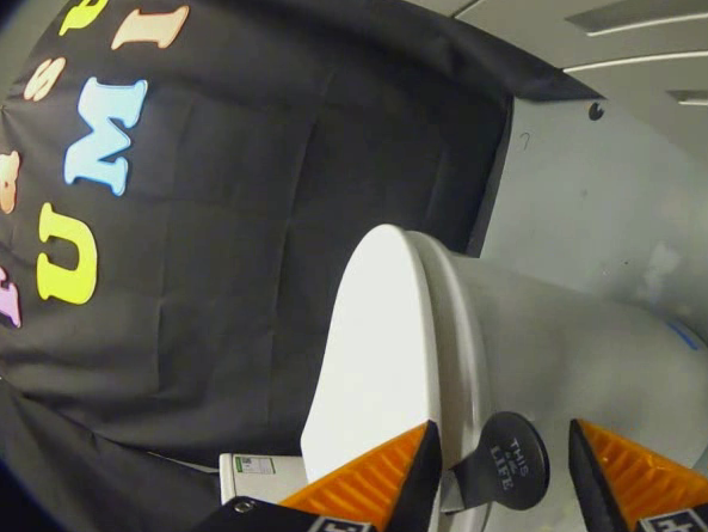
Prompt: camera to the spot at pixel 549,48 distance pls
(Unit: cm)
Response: 24.4 centimetres.

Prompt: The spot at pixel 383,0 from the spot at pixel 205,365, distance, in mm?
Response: 1308 millimetres.

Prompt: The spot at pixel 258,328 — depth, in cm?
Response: 114.0 centimetres.

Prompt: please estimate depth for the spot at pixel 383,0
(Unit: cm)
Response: 88.7 centimetres.

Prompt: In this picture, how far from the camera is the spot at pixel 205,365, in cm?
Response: 114.0 centimetres.

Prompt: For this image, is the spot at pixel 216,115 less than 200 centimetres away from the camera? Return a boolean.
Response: True

